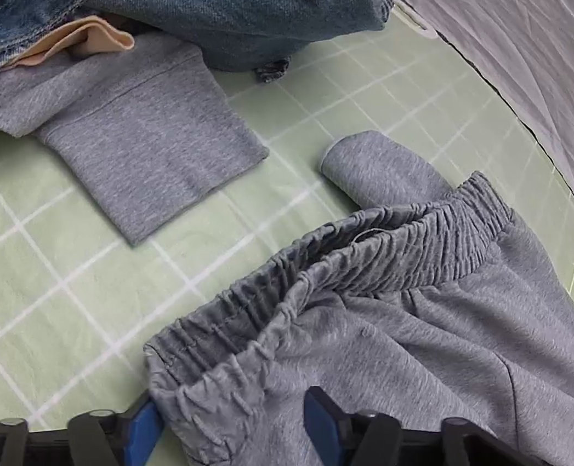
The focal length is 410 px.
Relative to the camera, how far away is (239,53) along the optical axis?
0.752 feet

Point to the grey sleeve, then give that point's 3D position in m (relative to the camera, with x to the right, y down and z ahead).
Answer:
[153,142], at (-0.067, -0.049, 0.202)

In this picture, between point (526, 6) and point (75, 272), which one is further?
point (526, 6)

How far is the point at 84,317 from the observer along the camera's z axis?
0.160 metres

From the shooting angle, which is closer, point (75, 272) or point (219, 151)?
point (75, 272)

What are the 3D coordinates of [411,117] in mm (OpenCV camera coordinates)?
(102, -96, 316)

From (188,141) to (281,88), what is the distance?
89 millimetres

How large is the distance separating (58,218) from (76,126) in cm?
5.0

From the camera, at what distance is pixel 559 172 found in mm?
426

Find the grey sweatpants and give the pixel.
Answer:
(427, 317)

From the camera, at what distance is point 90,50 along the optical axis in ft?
0.566

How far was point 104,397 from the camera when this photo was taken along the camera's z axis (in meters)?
0.150

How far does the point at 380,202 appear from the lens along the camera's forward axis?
23.8 cm

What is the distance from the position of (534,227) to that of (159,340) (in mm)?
346

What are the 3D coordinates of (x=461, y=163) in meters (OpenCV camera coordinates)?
(0.146, -0.062, 0.321)

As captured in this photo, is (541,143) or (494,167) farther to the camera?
(541,143)

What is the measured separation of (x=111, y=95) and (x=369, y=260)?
0.523 ft

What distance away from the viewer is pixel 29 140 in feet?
0.597

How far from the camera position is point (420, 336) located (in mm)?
203
